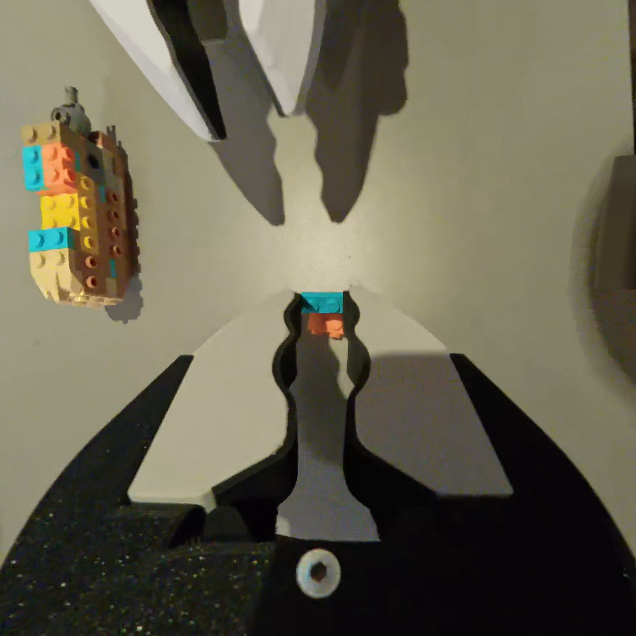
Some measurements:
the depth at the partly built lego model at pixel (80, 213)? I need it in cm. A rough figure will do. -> Approx. 15 centimetres.
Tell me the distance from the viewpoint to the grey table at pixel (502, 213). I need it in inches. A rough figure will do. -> Approx. 6 inches.
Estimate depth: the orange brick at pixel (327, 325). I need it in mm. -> Approx. 153 millimetres.
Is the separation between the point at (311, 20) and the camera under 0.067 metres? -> No.
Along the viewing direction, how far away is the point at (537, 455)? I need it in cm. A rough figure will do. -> Approx. 7 centimetres.
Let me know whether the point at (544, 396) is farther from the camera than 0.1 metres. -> Yes.
